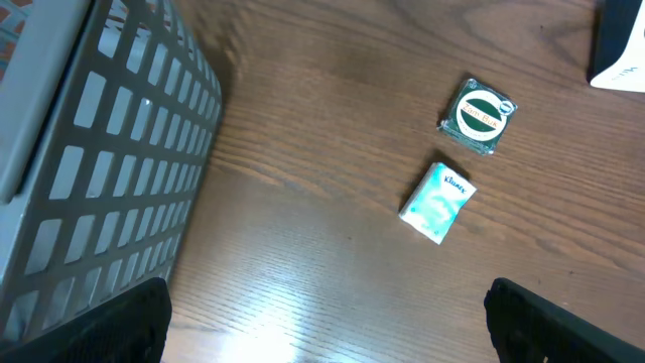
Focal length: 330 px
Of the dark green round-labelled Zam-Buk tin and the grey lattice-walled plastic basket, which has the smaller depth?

grey lattice-walled plastic basket

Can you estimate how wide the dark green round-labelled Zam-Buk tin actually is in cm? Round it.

6

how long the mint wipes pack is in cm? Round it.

7

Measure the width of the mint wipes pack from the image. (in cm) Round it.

5

